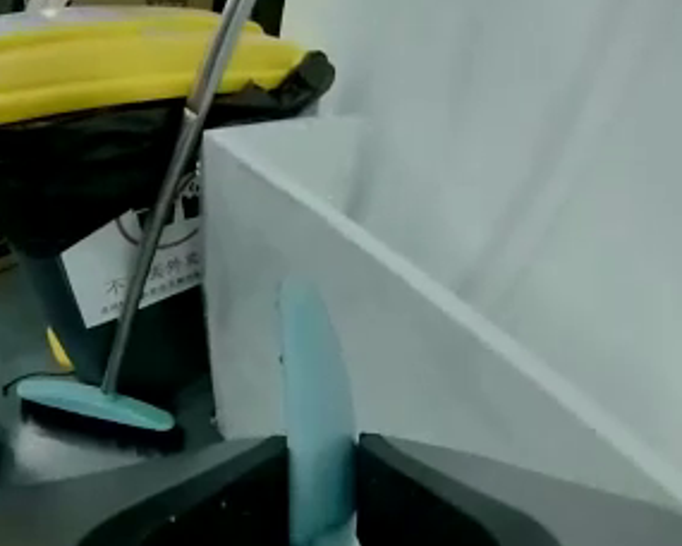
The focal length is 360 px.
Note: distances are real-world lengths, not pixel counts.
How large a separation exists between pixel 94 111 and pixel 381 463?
11.12 inches

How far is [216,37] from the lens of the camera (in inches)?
9.13

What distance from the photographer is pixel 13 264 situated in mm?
656

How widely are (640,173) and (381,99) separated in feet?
0.79

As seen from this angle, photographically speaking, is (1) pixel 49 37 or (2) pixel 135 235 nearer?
(1) pixel 49 37

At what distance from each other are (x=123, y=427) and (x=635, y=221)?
68.2 cm

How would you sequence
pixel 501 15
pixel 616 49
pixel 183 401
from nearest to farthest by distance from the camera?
pixel 616 49, pixel 501 15, pixel 183 401

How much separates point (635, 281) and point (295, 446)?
29.8cm

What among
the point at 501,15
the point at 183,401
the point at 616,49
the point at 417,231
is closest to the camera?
the point at 616,49

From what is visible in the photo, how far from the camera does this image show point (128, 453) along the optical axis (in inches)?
18.53

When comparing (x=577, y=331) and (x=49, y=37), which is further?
(x=577, y=331)

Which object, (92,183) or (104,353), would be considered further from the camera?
(104,353)

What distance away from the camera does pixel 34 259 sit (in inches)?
11.09

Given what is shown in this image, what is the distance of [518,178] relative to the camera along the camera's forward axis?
0.29 m

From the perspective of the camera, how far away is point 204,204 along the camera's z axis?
0.28 meters

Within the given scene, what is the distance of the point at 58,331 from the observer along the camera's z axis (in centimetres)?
37.9

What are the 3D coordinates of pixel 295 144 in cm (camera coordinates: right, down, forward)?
(-4.0, -11.4, 30.9)

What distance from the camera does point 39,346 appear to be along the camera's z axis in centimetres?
55.5

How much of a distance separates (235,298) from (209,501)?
246mm

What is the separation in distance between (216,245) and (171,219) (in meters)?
0.10

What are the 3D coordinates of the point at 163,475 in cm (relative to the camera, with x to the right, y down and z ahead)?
(-3.9, 4.5, 6.9)

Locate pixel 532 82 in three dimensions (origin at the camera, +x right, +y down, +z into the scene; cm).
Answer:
(15.4, -15.1, 25.0)

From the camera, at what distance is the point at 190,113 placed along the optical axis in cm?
26.1
